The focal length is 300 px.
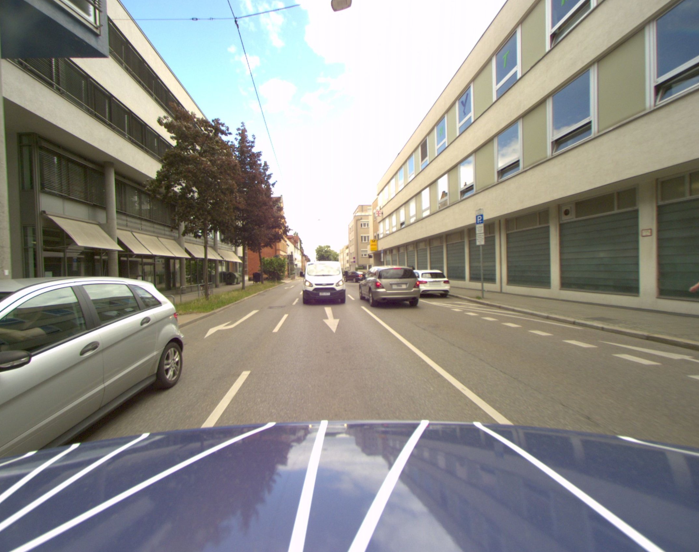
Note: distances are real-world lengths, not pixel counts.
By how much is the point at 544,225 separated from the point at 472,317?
625 cm

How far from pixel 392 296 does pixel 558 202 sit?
22.8 ft

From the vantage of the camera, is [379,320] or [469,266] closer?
[379,320]

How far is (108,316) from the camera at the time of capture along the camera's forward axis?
3.54 meters

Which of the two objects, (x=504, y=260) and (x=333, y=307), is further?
(x=504, y=260)

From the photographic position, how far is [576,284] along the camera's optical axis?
1208 centimetres

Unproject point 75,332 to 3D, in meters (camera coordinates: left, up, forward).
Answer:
(2.58, -0.53, 2.59)

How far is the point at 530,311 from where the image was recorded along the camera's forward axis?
10595 millimetres

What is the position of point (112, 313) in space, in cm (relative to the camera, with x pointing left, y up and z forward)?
(299, -47, 351)

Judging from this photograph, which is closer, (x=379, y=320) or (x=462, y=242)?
(x=379, y=320)

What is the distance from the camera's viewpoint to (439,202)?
73.4ft

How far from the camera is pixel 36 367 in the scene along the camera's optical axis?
7.06 ft

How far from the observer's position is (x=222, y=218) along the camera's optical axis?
14219mm

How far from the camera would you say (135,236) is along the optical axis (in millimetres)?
15654

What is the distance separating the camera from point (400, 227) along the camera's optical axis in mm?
32826

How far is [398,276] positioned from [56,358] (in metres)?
9.79

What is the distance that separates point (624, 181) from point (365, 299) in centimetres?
957

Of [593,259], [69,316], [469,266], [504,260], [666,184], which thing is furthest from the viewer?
[469,266]

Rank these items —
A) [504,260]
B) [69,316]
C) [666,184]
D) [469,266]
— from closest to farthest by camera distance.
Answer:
[69,316] < [666,184] < [504,260] < [469,266]

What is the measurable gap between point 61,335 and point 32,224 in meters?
11.9

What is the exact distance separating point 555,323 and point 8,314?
35.2 feet

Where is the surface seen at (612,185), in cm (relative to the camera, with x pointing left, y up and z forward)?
(-770, 268, 947)

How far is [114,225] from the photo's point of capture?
1340cm
